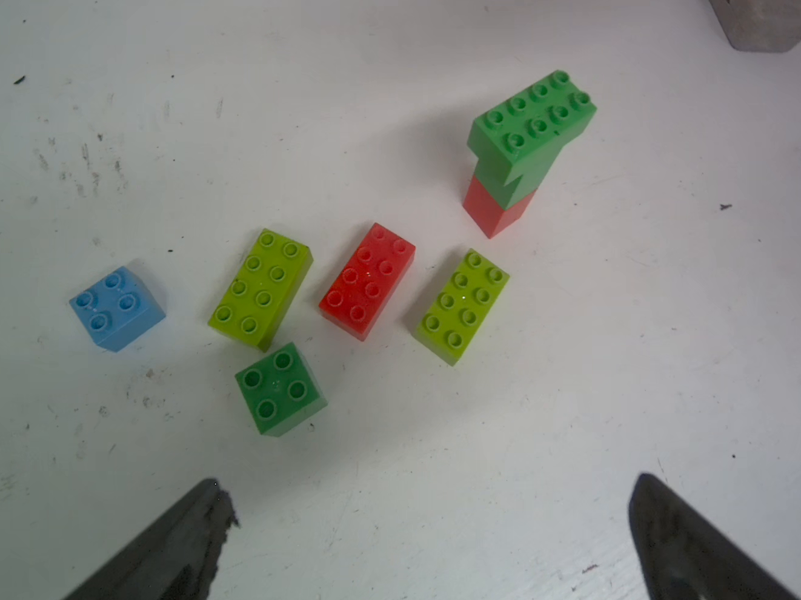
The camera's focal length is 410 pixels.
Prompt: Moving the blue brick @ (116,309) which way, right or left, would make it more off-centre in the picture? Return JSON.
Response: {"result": "left"}

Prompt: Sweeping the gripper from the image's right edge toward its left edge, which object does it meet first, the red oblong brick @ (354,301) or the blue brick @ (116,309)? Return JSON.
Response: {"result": "the red oblong brick"}

